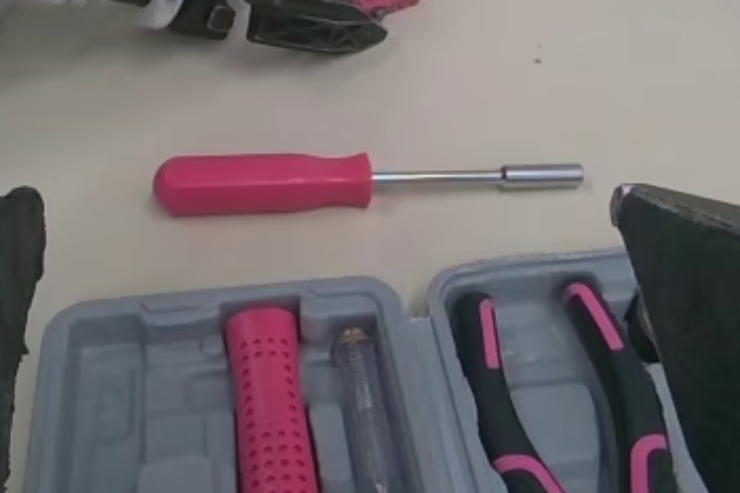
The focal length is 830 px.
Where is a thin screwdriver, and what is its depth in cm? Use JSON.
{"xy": [237, 184], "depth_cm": 32.1}
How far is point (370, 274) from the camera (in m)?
0.30
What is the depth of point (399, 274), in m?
0.30
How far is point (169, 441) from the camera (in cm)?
25.1
